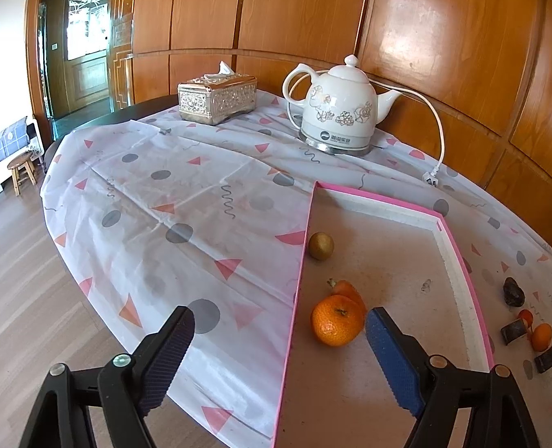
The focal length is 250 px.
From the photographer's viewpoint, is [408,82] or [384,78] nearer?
[408,82]

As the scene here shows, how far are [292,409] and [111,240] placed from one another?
0.801 ft

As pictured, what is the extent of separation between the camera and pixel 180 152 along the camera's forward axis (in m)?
0.404

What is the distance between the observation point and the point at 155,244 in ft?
0.776

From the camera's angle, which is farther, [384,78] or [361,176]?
[384,78]

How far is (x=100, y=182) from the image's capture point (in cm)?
31.4

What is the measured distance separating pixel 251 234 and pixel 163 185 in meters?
0.156

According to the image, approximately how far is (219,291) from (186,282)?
32 mm

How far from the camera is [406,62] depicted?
409 millimetres

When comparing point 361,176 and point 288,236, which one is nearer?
point 288,236

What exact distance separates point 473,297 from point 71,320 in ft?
1.369

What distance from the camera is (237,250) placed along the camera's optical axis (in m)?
0.245

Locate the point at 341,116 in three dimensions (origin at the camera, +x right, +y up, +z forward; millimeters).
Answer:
(117, 194, 411)

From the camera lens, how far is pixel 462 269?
222mm

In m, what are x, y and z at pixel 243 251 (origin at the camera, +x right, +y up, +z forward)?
(-0.032, -0.027, 0.245)

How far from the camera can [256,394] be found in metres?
0.149

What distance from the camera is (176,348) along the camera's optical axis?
8.5 centimetres

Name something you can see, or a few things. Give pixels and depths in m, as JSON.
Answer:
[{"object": "mandarin", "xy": [336, 321], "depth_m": 0.159}, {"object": "kiwi", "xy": [320, 245], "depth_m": 0.232}]
